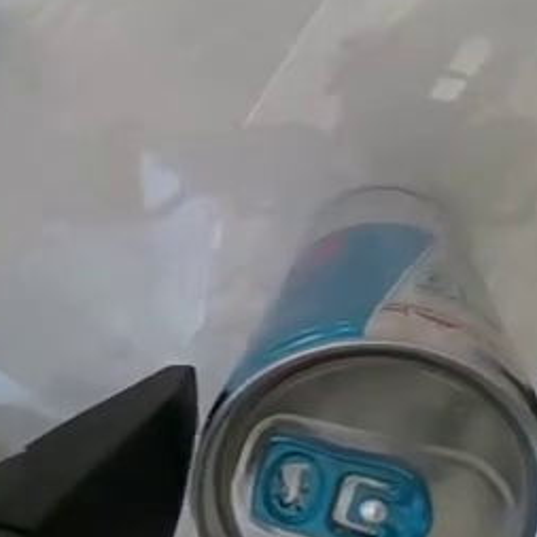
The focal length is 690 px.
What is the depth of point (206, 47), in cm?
20.9
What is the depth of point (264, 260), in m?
0.227
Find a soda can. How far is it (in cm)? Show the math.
Location: (378, 487)
Endpoints: (196, 520), (518, 372)
Span in pixels = √((518 − 196)² + (520 − 372)²) = 354 px
Actual span ≈ 4.8 cm
Distance = focal length × actual span ÷ span in pixels = 690 × 4.8 ÷ 354 = 9.4 cm
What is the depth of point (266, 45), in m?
0.207
